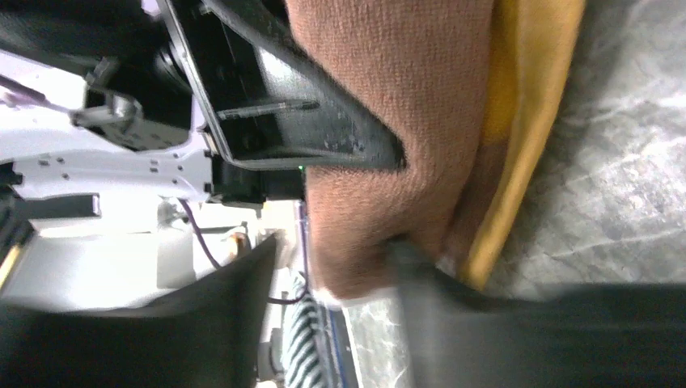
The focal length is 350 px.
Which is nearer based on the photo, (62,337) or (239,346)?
(62,337)

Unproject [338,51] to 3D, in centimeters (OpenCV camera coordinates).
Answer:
(-0.3, -4.0, 10.0)

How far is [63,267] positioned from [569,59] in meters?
3.808

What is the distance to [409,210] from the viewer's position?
0.405 feet

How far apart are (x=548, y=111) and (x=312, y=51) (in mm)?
73

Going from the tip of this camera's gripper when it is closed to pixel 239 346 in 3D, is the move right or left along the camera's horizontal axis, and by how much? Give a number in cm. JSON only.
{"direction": "left", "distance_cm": 3.2}

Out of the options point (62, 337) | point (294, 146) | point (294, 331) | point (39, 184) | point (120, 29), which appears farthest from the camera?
point (294, 331)

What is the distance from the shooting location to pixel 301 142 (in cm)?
13.8

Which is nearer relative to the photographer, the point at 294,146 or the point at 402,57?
the point at 402,57

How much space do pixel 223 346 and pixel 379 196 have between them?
0.068m

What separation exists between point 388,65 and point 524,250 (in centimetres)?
8.0

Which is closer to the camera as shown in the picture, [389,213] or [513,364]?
[513,364]

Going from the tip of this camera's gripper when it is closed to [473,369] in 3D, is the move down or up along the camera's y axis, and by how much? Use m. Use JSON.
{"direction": "down", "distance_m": 0.021}

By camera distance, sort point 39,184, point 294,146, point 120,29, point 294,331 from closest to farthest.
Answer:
point 294,146 → point 120,29 → point 39,184 → point 294,331

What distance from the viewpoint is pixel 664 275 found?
0.265 feet

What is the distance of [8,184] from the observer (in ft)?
1.169

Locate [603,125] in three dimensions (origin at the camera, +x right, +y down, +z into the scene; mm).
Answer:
(69, -18, 94)

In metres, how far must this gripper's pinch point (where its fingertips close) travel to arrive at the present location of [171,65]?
0.139

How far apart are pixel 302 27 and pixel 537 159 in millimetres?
82

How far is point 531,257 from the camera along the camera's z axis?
4.72 inches

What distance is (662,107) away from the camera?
8.0 centimetres

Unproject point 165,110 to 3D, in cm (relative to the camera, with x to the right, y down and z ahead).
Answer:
(-11.9, -5.3, 22.6)

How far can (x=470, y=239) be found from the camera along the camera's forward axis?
13.3 cm

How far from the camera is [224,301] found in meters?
0.106

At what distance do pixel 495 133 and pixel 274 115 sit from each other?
0.082 meters

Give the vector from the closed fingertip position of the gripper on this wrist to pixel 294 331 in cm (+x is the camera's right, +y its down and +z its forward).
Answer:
(-7.4, 18.5, 36.3)

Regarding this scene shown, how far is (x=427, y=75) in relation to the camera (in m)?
0.097
